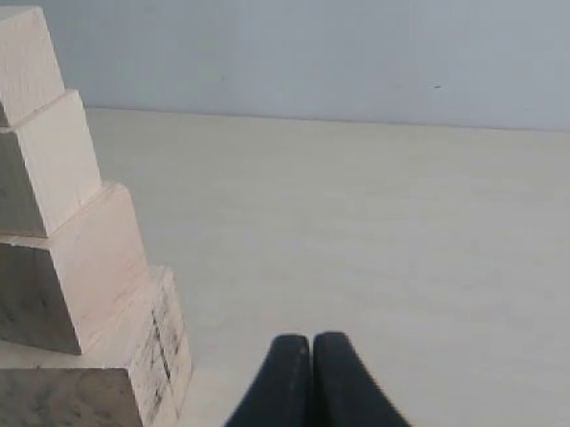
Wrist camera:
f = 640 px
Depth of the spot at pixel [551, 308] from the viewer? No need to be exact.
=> approx. 421 millimetres
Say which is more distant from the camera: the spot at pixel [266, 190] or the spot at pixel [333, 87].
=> the spot at pixel [333, 87]
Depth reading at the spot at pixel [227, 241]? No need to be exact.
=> approx. 530 millimetres
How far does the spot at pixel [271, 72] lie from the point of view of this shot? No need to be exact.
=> approx. 718 millimetres
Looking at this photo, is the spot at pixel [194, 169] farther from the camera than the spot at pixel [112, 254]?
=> yes
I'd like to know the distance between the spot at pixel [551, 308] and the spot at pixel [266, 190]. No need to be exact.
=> approx. 273 millimetres
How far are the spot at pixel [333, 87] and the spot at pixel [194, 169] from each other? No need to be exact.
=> approx. 179 millimetres
